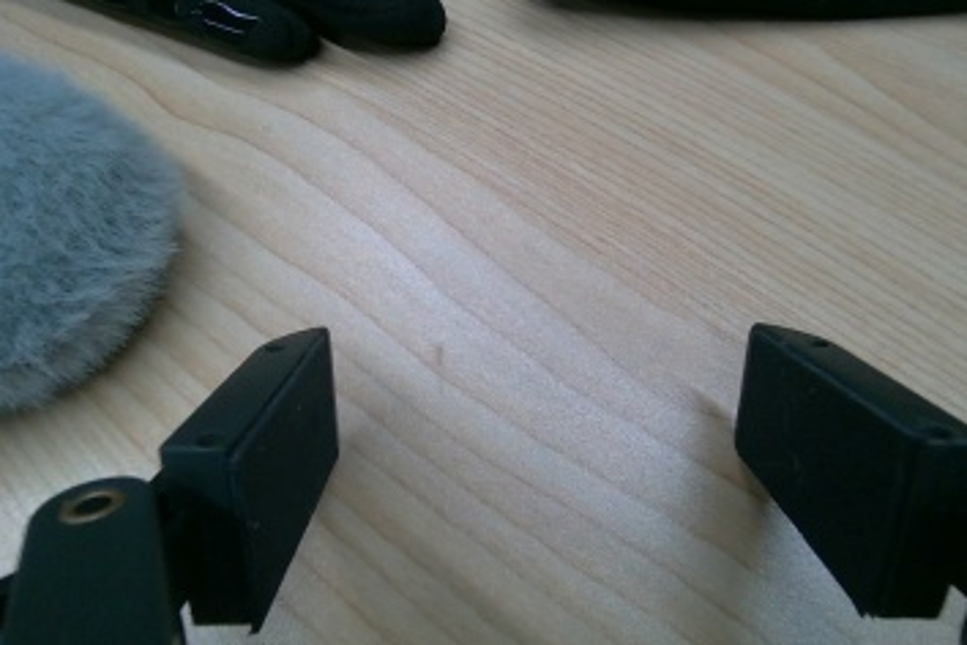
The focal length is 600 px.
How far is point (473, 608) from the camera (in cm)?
9.2
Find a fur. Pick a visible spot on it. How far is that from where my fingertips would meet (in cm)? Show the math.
Where the fingertips would meet: at (532, 356), depth ≈ 11.2 cm
Fur: at (42, 181), depth ≈ 10.2 cm
Forward = object depth - fingertip depth = 10.2 - 11.2 = -1.0 cm
Right of the fingertips ≈ -8.5 cm
Down from the fingertips ≈ -3.1 cm
Distance = √(forward² + right² + down²) = √((-1.0)² + (-8.5)² + (-3.1)²) = 9.1 cm
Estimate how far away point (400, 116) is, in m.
0.147
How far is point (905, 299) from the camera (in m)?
0.119
